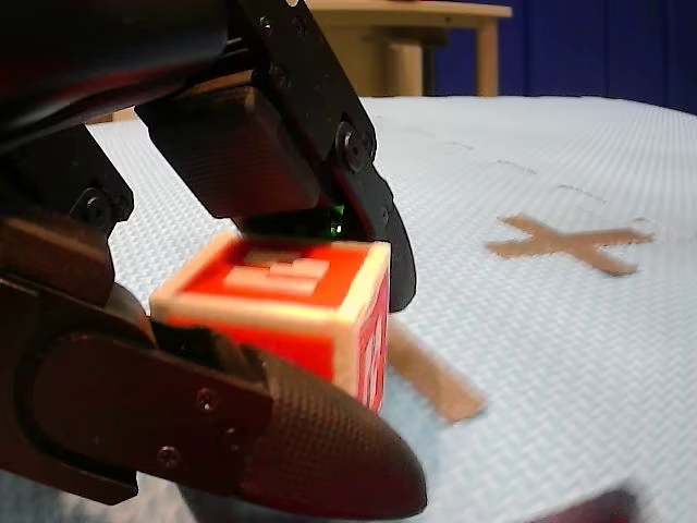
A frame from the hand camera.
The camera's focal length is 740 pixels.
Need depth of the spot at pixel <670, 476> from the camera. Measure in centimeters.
The spot at pixel <670, 476> sits about 11.9 centimeters away.
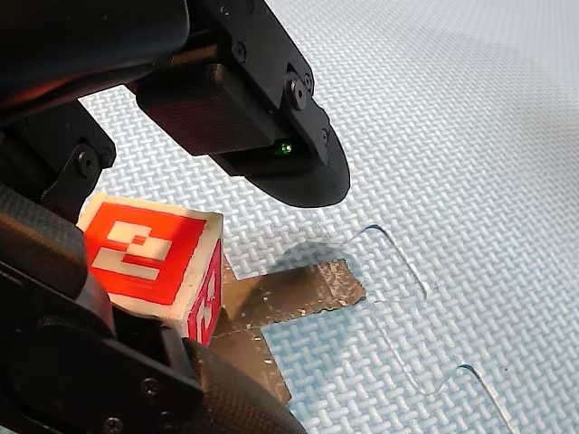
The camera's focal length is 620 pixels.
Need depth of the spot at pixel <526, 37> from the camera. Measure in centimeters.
The spot at pixel <526, 37> sits about 32.9 centimeters away.
